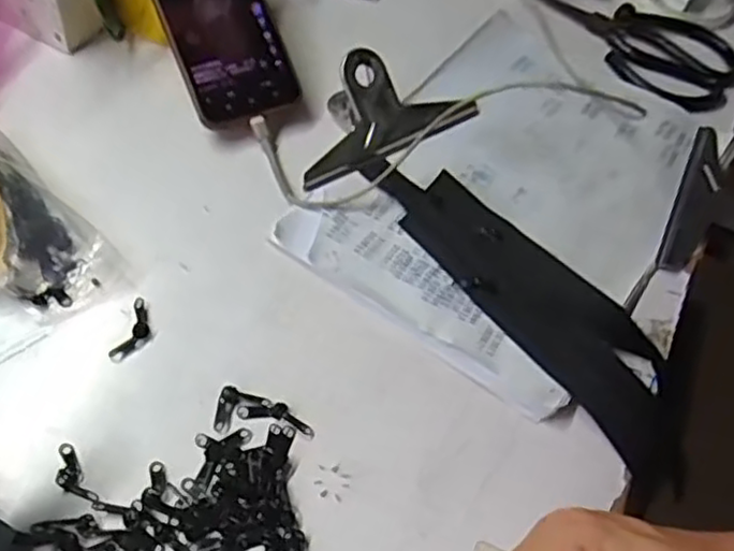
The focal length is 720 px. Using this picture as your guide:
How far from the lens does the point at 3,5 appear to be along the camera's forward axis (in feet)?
1.89

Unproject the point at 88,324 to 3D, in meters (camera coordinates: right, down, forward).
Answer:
(-0.167, 0.030, 0.425)

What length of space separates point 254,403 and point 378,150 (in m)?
0.21

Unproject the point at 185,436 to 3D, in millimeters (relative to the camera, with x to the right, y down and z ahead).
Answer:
(-100, 89, 384)

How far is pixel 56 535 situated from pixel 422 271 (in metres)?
0.26

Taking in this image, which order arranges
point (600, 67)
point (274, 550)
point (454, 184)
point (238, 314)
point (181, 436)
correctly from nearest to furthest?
point (274, 550) < point (181, 436) < point (238, 314) < point (454, 184) < point (600, 67)

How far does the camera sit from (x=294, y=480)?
37.8 centimetres

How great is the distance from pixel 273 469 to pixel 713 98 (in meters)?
0.47

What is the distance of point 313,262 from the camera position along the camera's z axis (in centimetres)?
46.4

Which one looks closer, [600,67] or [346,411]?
[346,411]

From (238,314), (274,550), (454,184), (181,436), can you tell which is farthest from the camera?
(454,184)

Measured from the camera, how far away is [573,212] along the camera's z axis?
51.6 centimetres

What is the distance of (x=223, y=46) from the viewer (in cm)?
52.8

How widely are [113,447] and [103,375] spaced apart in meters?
0.05

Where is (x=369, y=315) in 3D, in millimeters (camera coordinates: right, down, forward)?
(1, 26, 443)

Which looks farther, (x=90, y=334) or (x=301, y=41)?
(x=301, y=41)

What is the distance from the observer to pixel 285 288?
0.45 metres

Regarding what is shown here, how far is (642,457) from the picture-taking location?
0.42m

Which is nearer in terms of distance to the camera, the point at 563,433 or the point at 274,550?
the point at 274,550

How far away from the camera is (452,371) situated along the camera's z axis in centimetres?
42.5

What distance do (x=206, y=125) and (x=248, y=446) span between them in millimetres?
241

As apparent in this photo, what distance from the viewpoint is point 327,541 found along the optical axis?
358 millimetres

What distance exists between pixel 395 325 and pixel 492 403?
0.07 metres
